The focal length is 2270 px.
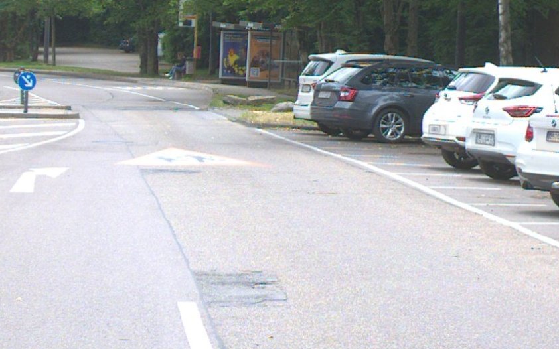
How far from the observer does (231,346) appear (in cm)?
1211

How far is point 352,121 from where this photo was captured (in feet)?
133

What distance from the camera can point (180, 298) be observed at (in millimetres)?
14280

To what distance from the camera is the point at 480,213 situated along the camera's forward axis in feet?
74.5

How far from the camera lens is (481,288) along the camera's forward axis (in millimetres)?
15485

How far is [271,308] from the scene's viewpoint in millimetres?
13869

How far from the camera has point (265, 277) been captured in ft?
51.7

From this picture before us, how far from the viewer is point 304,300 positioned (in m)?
14.3
